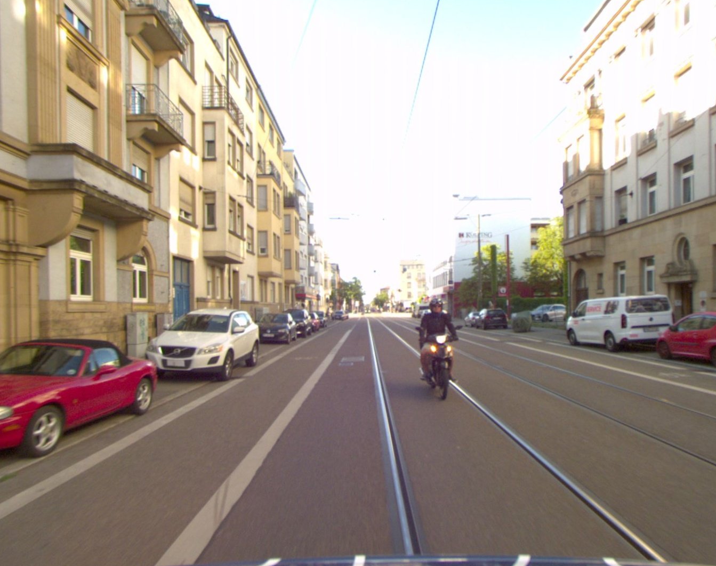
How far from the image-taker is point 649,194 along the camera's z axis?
73.2 ft

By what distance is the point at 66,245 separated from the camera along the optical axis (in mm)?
11845

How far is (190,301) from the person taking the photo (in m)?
21.1

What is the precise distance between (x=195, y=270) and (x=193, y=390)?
11709 mm

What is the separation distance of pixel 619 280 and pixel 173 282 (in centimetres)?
2120

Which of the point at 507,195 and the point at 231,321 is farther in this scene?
the point at 507,195

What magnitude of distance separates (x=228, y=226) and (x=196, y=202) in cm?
181

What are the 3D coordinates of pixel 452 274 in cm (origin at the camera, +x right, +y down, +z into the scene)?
(1407, -110, 7223)

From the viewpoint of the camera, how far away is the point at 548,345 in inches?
802

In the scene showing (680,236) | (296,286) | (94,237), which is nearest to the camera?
(94,237)

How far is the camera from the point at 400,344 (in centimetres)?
2113

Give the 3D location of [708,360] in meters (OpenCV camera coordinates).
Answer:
(9.14, 2.05, 12.50)

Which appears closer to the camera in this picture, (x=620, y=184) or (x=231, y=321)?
(x=231, y=321)

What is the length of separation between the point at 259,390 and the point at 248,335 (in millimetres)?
3224

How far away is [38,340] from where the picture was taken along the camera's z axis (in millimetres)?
10890

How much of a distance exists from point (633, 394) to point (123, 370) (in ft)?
29.6

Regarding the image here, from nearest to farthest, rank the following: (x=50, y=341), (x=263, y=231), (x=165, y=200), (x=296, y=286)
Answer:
(x=50, y=341)
(x=165, y=200)
(x=263, y=231)
(x=296, y=286)

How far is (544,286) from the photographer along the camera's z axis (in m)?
65.8

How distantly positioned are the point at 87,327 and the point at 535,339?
19.7 meters

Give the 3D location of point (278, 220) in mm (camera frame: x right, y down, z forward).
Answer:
(-5802, -4488, 35913)

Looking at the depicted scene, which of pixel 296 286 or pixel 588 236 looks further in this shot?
pixel 296 286

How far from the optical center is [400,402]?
332 inches

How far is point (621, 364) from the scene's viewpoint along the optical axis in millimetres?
13916
